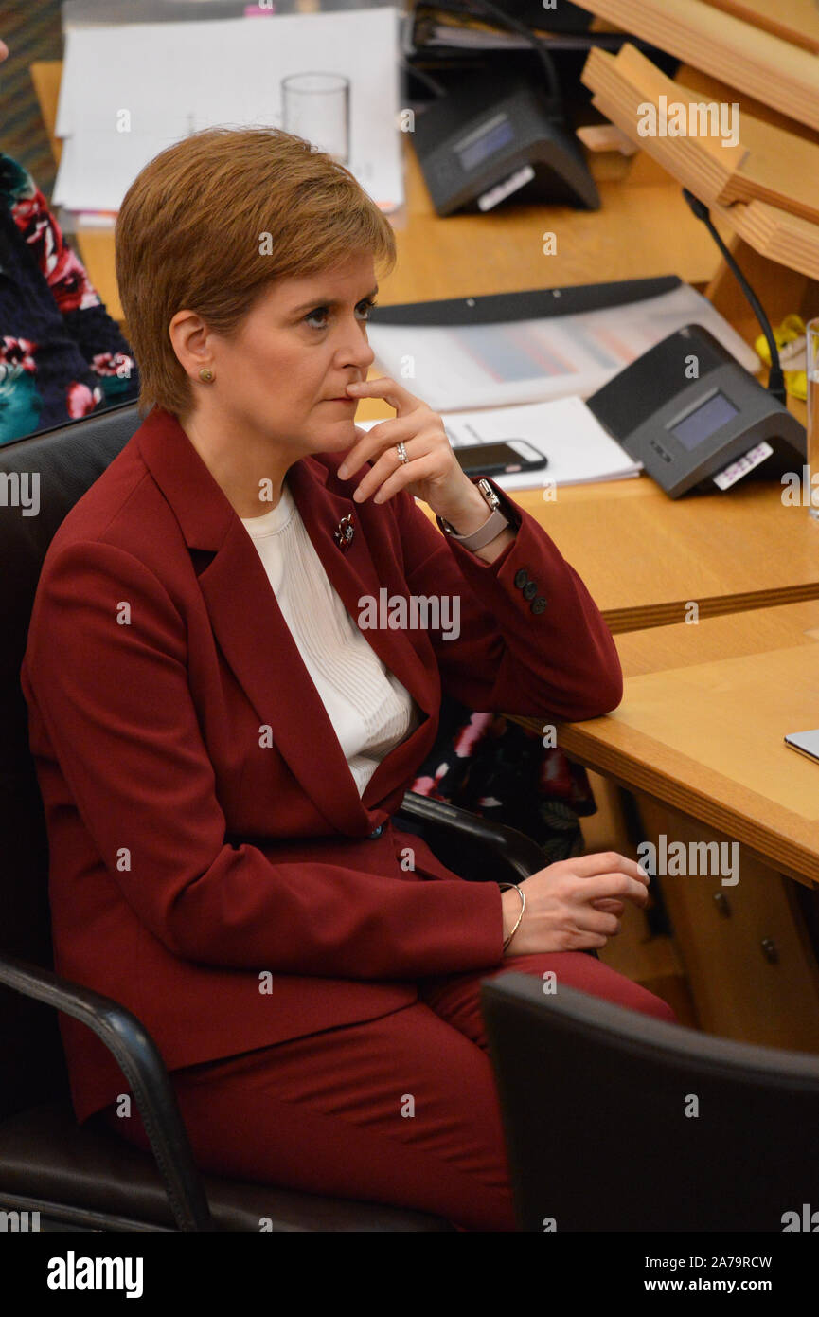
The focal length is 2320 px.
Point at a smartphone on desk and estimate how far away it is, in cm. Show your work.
Pixel: (499, 458)
Endpoints: (455, 458), (548, 459)
Size in the image = √((548 − 455)² + (459 − 458)²) = 93 px
Actual size ≈ 9.9 cm
Distance from the camera = focal length × actual size ÷ size in the image = 2320 × 9.9 ÷ 93 = 247.0 cm
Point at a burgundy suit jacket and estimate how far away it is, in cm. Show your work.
Pixel: (258, 756)
Endpoints: (84, 1114), (358, 477)
Size in the image = √((358 − 84)² + (1114 − 477)²) = 693 px
Actual size ≈ 58.5 cm
Distance from the camera = focal length × actual size ÷ size in the image = 2320 × 58.5 ÷ 693 = 195.8 cm
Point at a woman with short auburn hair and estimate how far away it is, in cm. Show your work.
Pixel: (299, 712)
Endpoints: (236, 135), (347, 1195)
Size in the image = √((347 − 236)² + (1195 − 135)²) = 1066 px
Actual size ≈ 90.1 cm
Distance from the camera = focal length × actual size ÷ size in the image = 2320 × 90.1 ÷ 1066 = 196.1 cm
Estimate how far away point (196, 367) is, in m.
1.977
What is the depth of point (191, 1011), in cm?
192.0
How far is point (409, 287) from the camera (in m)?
2.897
